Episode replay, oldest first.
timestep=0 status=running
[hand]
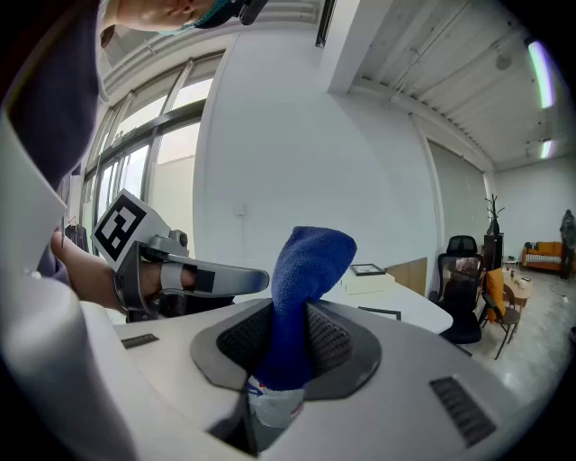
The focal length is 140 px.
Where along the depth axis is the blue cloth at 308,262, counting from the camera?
4.1 inches

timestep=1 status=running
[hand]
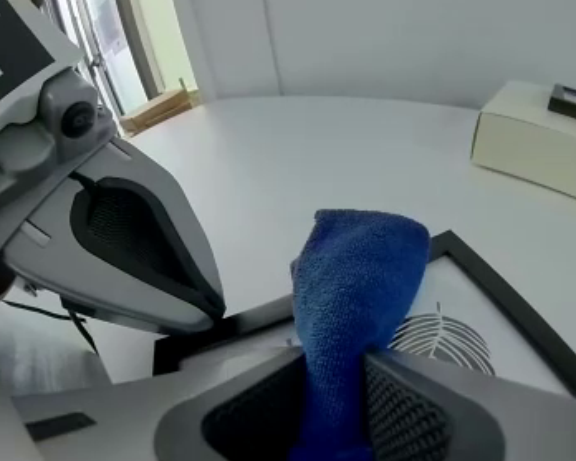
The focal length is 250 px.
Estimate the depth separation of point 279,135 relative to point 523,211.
9.3 inches

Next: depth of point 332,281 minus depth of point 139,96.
-55.7 inches

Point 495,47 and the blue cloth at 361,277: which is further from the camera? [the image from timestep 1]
point 495,47

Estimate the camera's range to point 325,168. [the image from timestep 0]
35.9 inches

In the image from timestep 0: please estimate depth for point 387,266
36.5 inches

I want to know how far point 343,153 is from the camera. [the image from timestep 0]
36.4 inches

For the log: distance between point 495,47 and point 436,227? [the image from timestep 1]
17.7 inches

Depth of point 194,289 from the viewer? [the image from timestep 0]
4.3 inches

